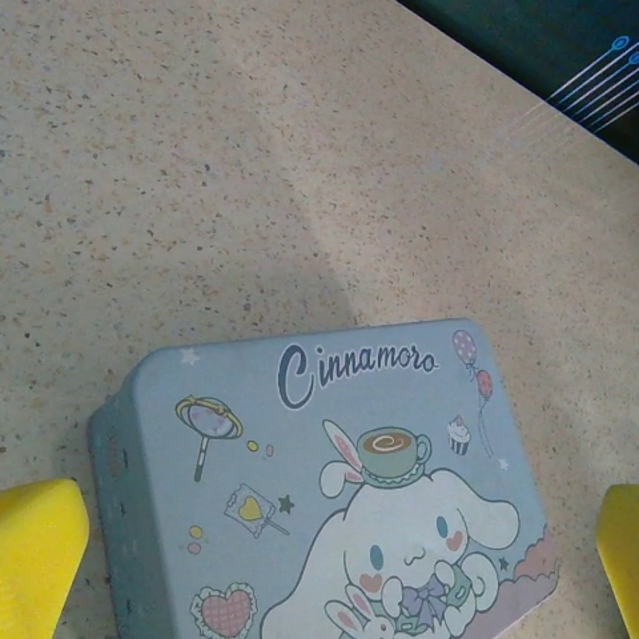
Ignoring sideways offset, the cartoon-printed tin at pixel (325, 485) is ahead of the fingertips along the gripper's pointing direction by 6.4 cm.
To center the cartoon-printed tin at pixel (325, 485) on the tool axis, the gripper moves 0.5 cm left and 5.8 cm down.
